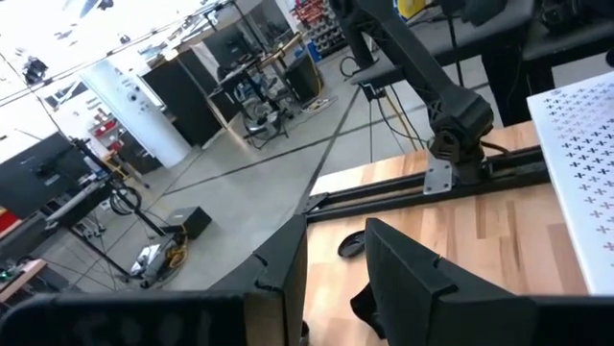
- Depth-wise, pixel (361,116) or pixel (47,32): which comes first? Use a full sentence.
- Of pixel (47,32) and pixel (361,116), the one nearer the lens is pixel (361,116).
- I'm checking: pixel (72,247) further than 4.6 feet from the camera?
- Yes.
- Which one is more in the foreground, pixel (69,85) or pixel (52,138)? Use a full sentence.
- Measured from the camera, the closer of pixel (69,85) and pixel (52,138) is pixel (52,138).
- dist pixel (72,247) to pixel (361,116) in feet? Roughly is fine. Use a full sentence.
- The estimated distance from pixel (361,116) to pixel (72,247) is 12 feet.
- Out of pixel (410,234) and pixel (273,184), which is closer in? Use a full sentence.
- Of pixel (410,234) and pixel (273,184), the lower depth value goes to pixel (410,234).
- Compute the norm of the vector from pixel (273,184) to pixel (410,234). Answer in feet. Roughly is fine. Use a full sentence.
- The actual distance between pixel (273,184) and pixel (410,234) is close to 9 feet.
